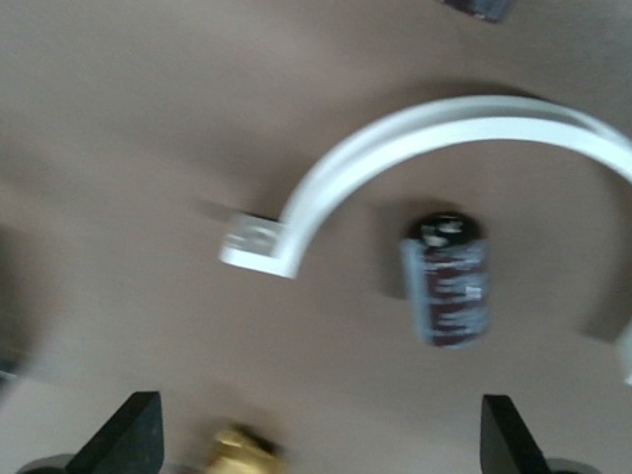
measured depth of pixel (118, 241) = 24.0 centimeters.
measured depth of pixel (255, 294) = 24.7 centimeters.
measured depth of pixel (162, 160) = 21.4 centimeters.
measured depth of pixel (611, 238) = 20.9 centimeters.
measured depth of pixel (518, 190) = 20.2 centimeters.
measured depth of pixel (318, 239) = 22.7 centimeters.
